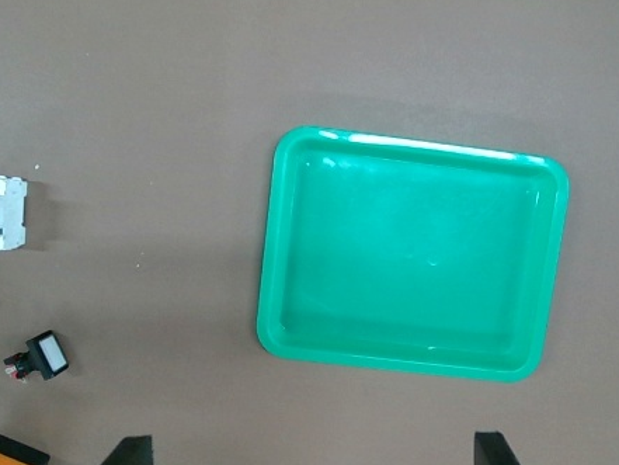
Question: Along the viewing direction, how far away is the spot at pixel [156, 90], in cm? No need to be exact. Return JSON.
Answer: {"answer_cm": 63}

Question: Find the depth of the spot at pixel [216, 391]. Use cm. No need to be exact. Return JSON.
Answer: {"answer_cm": 67}

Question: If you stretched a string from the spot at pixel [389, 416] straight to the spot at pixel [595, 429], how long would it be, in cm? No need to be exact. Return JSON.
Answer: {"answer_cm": 26}

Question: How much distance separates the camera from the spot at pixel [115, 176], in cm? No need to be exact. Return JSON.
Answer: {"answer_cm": 65}

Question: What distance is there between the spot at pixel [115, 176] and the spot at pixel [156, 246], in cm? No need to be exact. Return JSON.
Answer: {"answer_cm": 9}

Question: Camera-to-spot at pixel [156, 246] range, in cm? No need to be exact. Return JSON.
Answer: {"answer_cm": 65}

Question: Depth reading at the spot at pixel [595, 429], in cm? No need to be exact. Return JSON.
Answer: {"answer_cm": 65}

